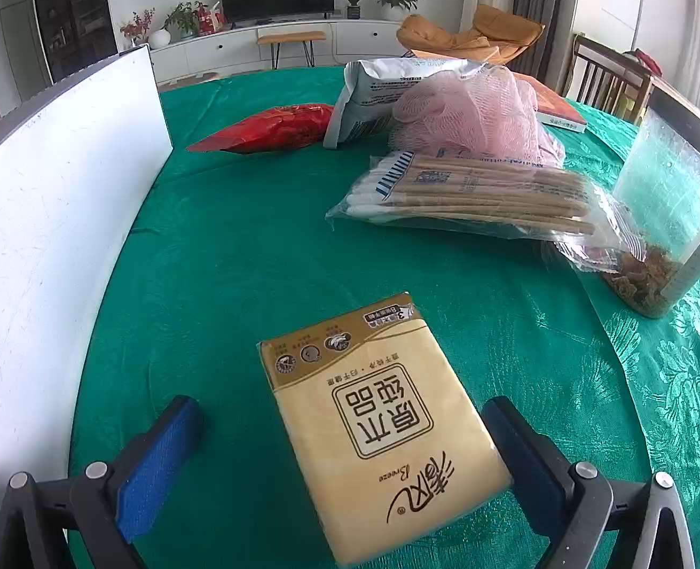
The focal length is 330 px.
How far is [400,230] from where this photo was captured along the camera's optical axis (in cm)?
16.7

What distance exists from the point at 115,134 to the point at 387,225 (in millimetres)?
166

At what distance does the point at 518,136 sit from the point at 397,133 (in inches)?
3.12

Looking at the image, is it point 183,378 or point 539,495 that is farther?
point 183,378

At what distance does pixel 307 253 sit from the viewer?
0.506 ft

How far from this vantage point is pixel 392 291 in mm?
141

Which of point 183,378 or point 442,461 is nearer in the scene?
point 442,461

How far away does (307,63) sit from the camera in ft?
6.838

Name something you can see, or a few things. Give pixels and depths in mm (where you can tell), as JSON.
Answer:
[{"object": "white board", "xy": [15, 258]}, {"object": "tissue pack", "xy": [380, 426], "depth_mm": 79}, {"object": "green tablecloth", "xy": [228, 258], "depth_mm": 151}, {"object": "red packet", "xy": [271, 130], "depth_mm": 185}, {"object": "pink mesh sponge", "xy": [474, 108]}, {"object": "grey-white packet", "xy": [378, 92], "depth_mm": 165}]

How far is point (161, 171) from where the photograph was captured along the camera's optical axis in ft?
0.680

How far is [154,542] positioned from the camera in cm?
7.1

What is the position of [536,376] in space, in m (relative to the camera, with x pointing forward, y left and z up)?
(0.116, -0.077, -0.037)

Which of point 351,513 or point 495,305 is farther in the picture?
point 495,305

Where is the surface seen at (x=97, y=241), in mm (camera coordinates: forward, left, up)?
(130, 127, 24)

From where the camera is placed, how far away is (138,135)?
6.65 inches

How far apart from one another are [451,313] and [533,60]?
268.1cm

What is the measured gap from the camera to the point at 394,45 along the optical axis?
2065 millimetres

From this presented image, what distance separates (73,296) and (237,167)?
5.34 inches
